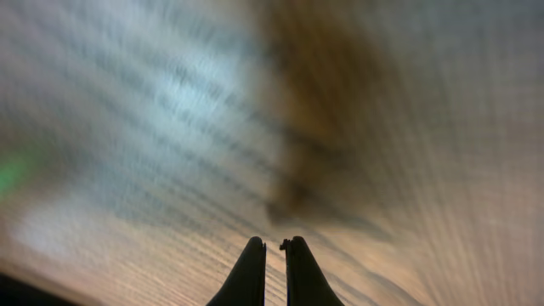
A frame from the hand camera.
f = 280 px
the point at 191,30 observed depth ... 0.060 meters
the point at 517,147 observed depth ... 0.070 meters
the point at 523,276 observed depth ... 0.108 meters
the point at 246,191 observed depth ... 0.093 meters
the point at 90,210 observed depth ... 0.110 meters
